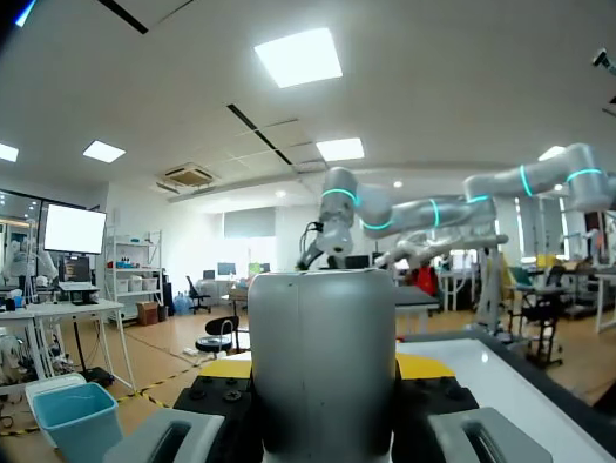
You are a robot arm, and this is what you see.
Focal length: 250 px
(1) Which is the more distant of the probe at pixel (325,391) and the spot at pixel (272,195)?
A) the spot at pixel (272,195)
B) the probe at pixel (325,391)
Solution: A) the spot at pixel (272,195)
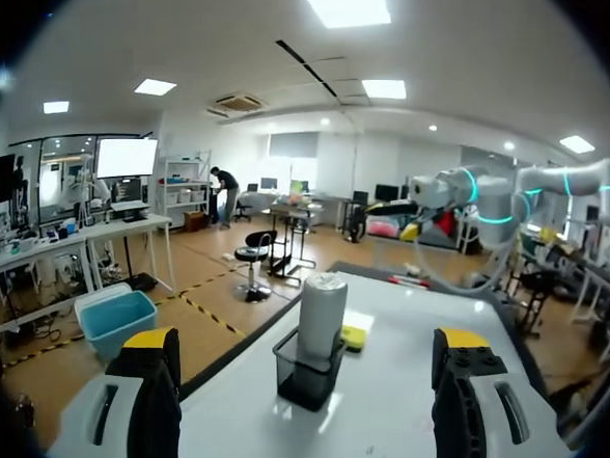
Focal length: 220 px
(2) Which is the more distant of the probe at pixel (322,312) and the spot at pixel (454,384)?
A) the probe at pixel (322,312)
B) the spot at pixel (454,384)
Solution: A) the probe at pixel (322,312)
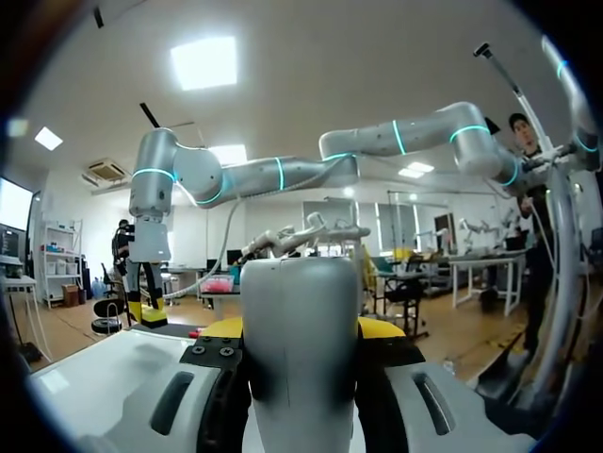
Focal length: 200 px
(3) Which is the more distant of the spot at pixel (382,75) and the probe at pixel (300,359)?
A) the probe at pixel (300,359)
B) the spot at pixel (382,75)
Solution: B) the spot at pixel (382,75)
